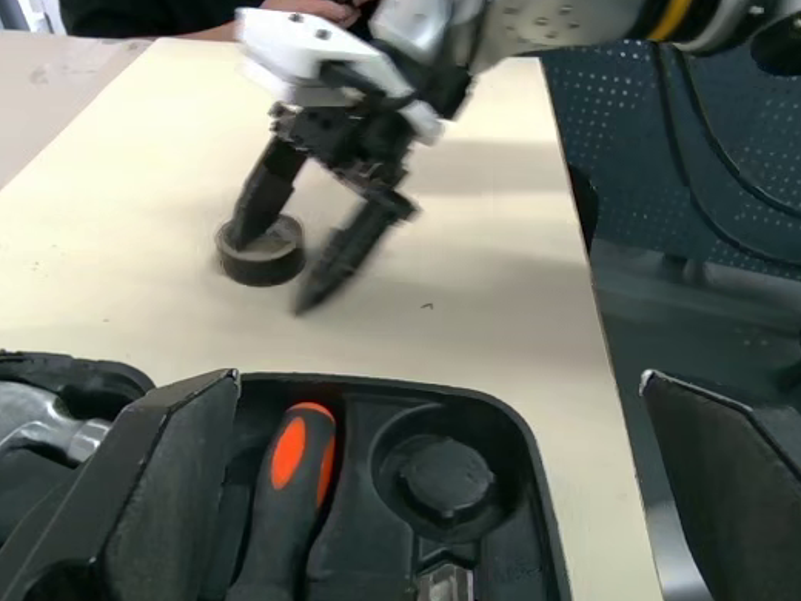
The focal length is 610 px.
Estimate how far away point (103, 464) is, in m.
0.069
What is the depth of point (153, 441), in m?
0.072
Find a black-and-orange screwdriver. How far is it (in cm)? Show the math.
Location: (296, 467)
Edges: (247, 546), (304, 560)
Size in pixels = sqrt((304 - 247)^2 + (560 - 546)^2) = 59 px
True size ≈ 2.0 cm
Distance = focal length * true size / size in pixels = 610 * 2.0 / 59 = 20.7 cm
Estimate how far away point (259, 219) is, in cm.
34.1
